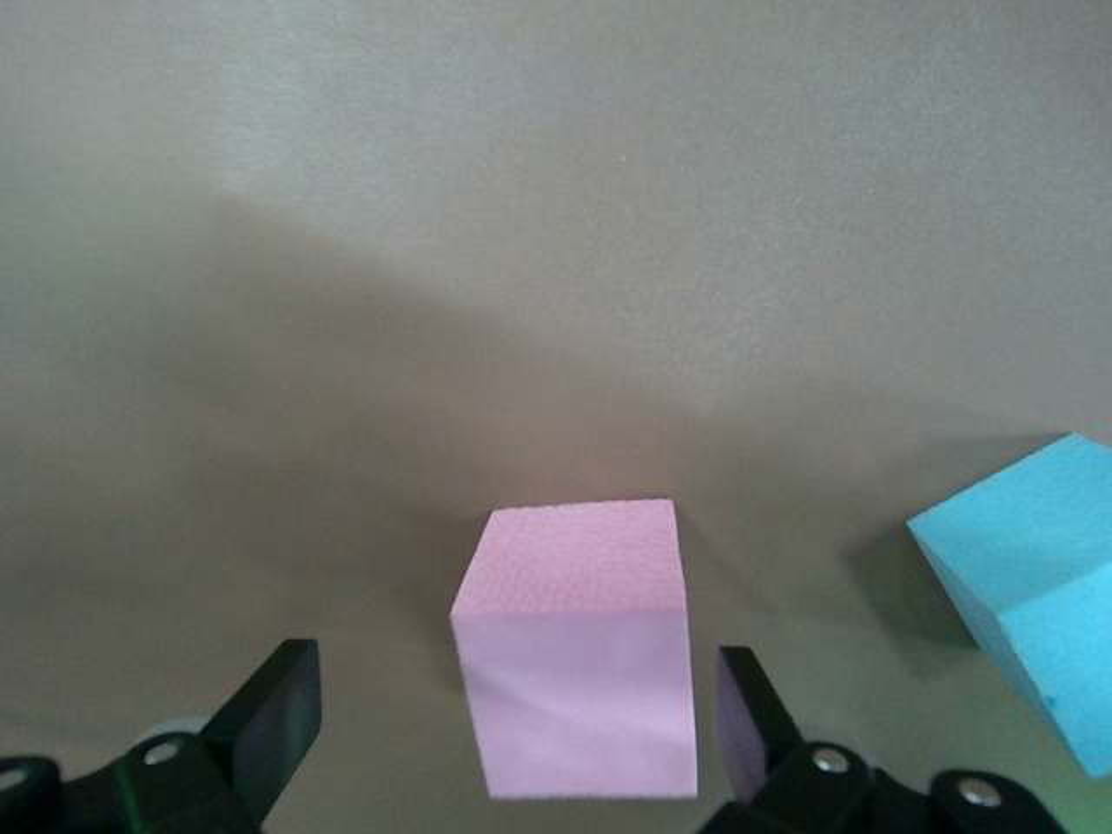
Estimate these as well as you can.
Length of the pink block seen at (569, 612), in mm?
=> My estimate is 84 mm.
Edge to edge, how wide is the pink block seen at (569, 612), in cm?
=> 5.8 cm wide.
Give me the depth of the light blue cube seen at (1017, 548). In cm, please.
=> Roughly 18.8 cm.
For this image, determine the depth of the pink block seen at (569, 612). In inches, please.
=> Maybe 6.5 in.
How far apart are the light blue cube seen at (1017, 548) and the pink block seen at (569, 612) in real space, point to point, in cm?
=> Looks like 12.9 cm.
